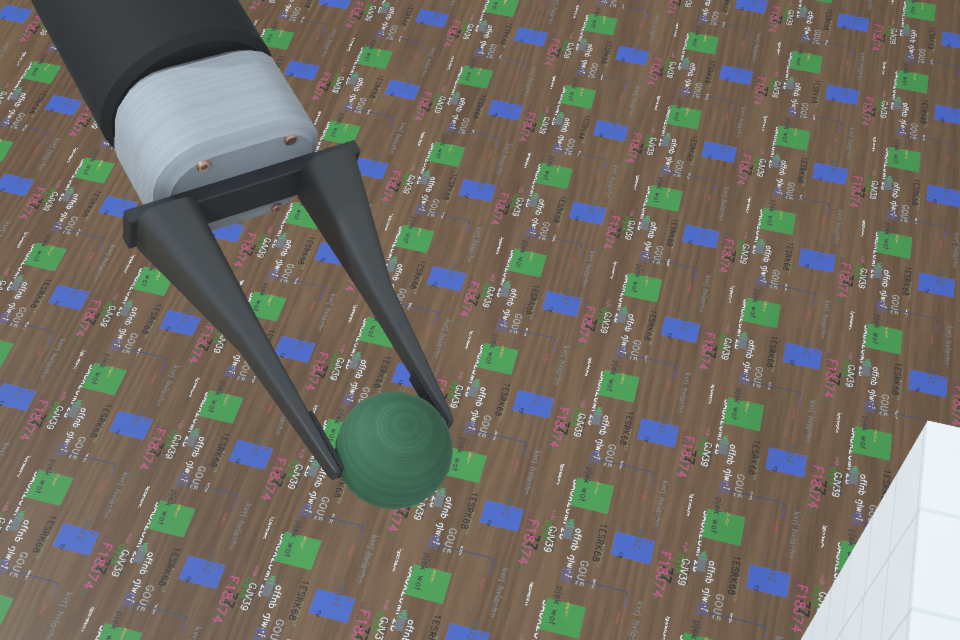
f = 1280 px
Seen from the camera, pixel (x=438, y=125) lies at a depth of 6ft.
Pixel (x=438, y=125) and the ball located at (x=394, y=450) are 5ft apart.
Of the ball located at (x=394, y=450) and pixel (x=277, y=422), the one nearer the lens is the ball located at (x=394, y=450).
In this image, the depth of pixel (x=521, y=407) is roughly 5ft.
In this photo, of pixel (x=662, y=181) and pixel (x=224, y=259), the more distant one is pixel (x=662, y=181).
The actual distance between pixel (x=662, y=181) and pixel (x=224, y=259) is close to 5ft.
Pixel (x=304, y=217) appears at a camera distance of 6ft.
